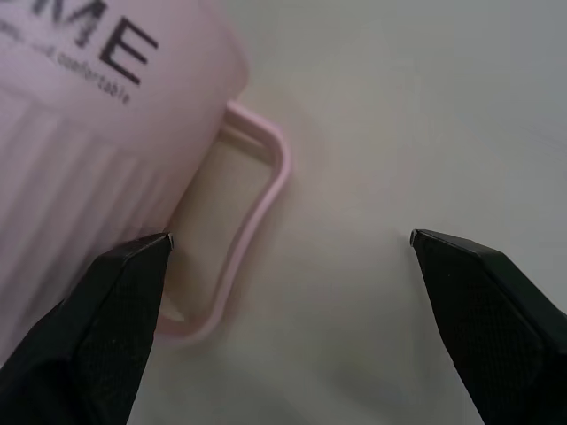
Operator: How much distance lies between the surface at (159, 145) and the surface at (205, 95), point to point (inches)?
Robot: Roughly 0.8 in.
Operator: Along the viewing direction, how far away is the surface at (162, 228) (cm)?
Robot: 10.0 cm, roughly.
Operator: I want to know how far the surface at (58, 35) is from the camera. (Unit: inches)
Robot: 2.7 in.
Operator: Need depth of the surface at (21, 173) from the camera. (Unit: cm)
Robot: Roughly 6.8 cm.
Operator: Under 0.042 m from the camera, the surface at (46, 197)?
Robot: nope
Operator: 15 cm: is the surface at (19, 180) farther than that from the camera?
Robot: nope
